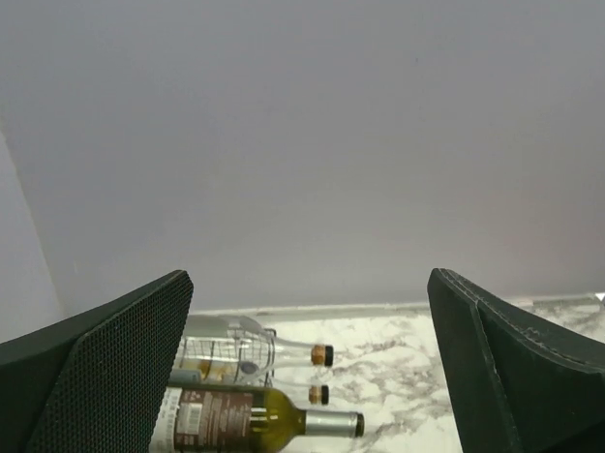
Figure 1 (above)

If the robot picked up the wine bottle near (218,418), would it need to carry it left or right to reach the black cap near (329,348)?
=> right
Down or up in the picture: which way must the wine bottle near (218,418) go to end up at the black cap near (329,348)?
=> up
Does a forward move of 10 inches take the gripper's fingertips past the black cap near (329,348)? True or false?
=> true
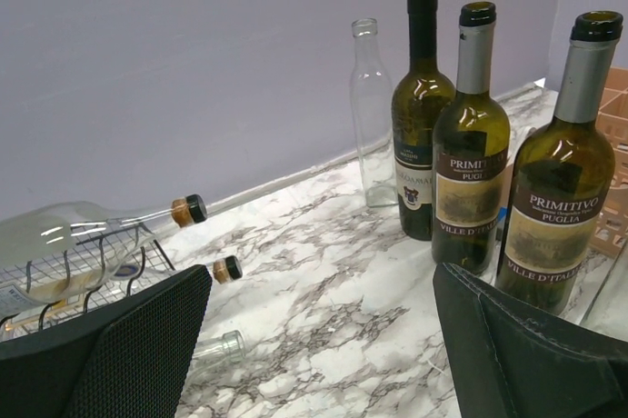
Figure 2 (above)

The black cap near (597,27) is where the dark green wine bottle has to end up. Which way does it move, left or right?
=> right
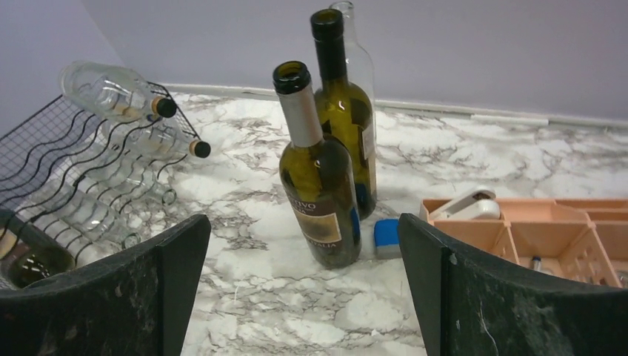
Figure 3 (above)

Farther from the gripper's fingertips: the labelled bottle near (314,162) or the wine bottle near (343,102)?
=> the wine bottle
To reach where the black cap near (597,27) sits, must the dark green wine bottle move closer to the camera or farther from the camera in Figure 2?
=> closer
